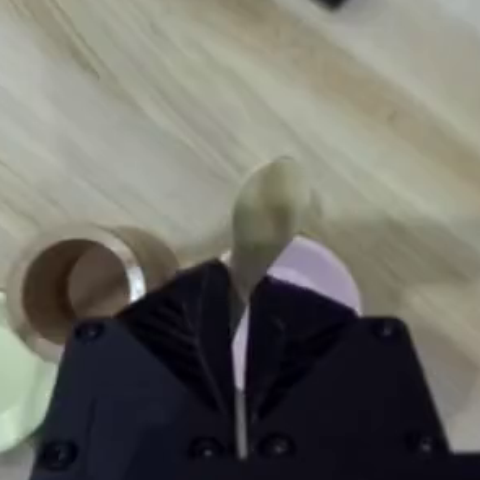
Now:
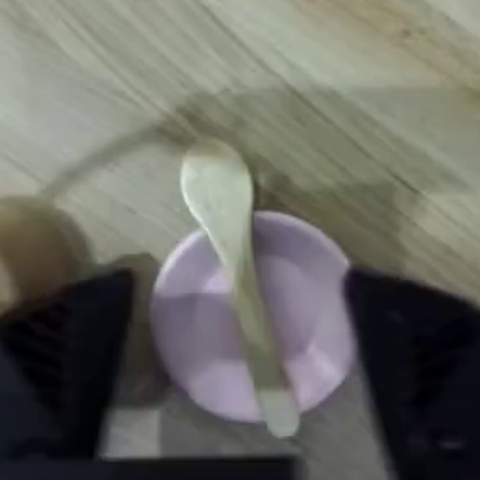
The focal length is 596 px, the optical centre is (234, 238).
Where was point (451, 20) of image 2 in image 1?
[429, 107]
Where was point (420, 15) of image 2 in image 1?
[407, 103]
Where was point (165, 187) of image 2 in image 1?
[214, 216]
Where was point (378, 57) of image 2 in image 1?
[376, 130]
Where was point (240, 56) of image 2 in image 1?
[275, 124]
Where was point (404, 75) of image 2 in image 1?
[395, 144]
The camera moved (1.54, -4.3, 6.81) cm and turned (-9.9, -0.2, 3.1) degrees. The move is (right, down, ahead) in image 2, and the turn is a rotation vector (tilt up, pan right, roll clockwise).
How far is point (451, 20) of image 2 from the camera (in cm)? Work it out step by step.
Same point in image 1: (429, 107)
Lens distortion: small
Corrected for the turn = (429, 107) rotated by (9.9, 0.2, -3.1) degrees = (432, -18)
Parallax in y = -18 - 20 = -38 px
Pixels from centre = -18 - 238 = -256 px
Depth = (focal length * move down - pixels from centre * move ahead) / parallax = (596 * (-4.3) - (-256) * 6.81) / (-38) = (-2562.8 - (-1743.36)) / (-38) = -819.44 / (-38) = 21.6 cm
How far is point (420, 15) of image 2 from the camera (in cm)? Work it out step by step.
Same point in image 1: (407, 103)
Lens distortion: small
Corrected for the turn = (407, 103) rotated by (9.9, 0.2, -3.1) degrees = (409, -21)
Parallax in y = -21 - 15 = -36 px
Pixels from centre = -21 - 238 = -259 px
Depth = (focal length * move down - pixels from centre * move ahead) / parallax = (596 * (-4.3) - (-259) * 6.81) / (-36) = (-2562.8 - (-1763.79)) / (-36) = -799.01 / (-36) = 22.2 cm
